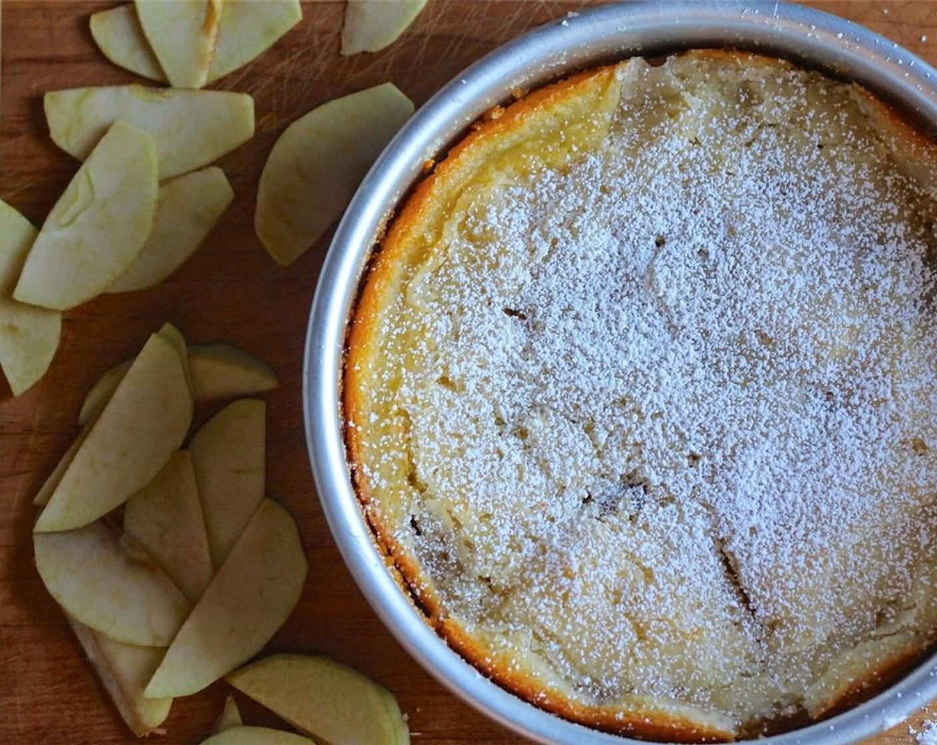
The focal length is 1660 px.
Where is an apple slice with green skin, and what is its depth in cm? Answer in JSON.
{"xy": [158, 115], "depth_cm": 55.6}
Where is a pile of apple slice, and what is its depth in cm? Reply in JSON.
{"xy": [169, 529], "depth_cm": 55.2}
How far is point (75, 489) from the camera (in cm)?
54.8
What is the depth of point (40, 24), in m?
0.560
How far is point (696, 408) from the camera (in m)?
0.501
